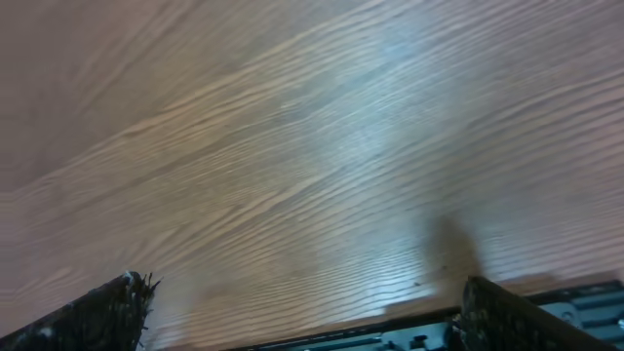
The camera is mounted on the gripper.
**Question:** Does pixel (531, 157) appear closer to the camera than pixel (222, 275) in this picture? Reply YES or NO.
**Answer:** YES.

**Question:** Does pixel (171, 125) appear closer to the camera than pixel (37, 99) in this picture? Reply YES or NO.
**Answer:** YES.

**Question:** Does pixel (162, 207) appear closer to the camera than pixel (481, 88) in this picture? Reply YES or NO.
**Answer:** NO.

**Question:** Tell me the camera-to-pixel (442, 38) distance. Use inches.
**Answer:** 12.8 inches.

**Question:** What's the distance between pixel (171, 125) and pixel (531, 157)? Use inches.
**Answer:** 17.4 inches.

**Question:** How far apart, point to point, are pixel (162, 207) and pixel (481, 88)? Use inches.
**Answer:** 17.6 inches.

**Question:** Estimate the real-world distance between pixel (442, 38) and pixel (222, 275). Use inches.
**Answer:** 16.3 inches.

